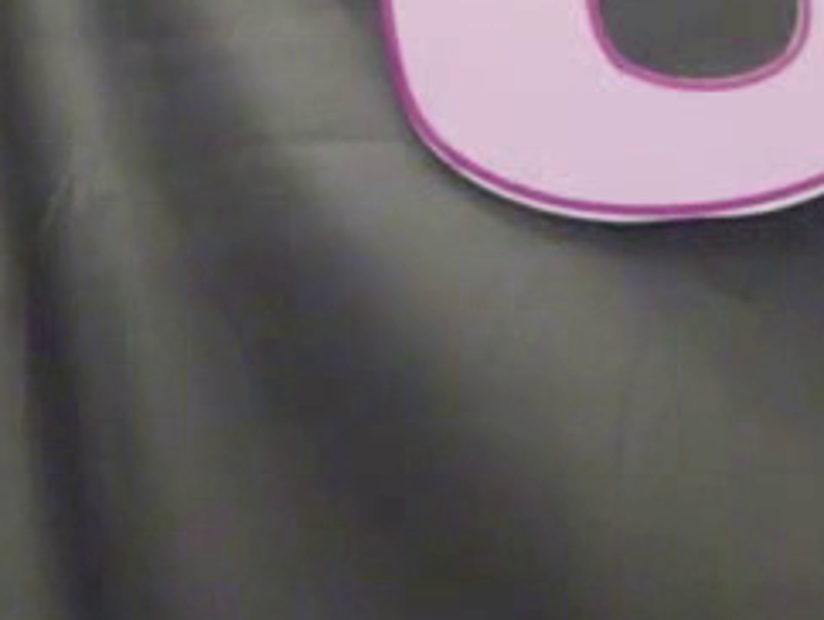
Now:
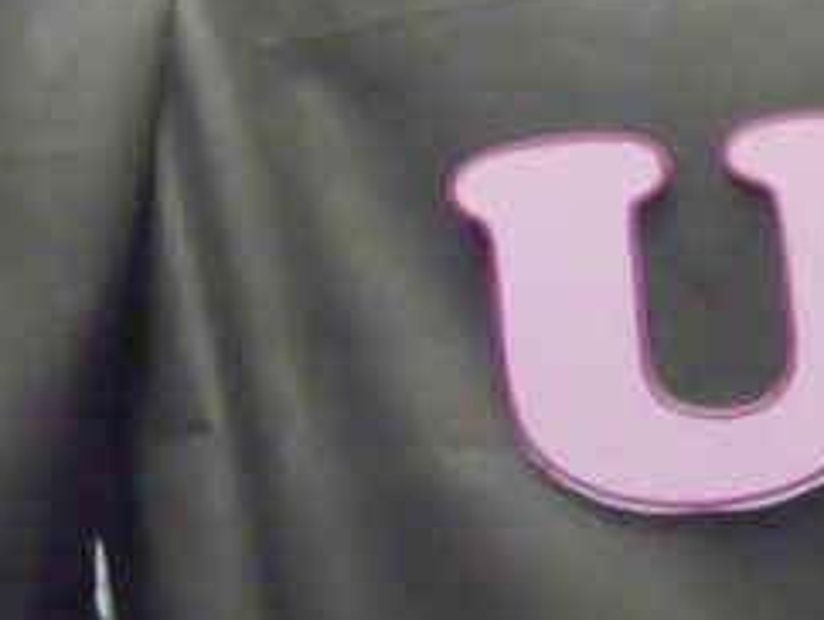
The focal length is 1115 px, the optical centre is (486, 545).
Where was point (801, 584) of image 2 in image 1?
out of view
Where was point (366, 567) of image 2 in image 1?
[186, 327]
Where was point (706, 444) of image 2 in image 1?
[690, 123]
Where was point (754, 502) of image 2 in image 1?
[759, 205]
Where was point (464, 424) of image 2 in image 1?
[334, 111]
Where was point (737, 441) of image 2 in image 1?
[733, 118]
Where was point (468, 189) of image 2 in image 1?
out of view
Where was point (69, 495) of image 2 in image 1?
out of view
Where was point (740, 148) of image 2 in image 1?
out of view
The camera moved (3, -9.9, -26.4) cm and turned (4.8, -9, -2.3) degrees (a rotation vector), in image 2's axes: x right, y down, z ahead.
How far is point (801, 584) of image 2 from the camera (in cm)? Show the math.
In image 1: out of view, so can't triangulate
Depth by eye ≈ 75.7 cm
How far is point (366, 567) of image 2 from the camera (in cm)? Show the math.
In image 1: (186, 327)
Lens distortion: too large to triangulate
Depth by eye ≈ 80.7 cm
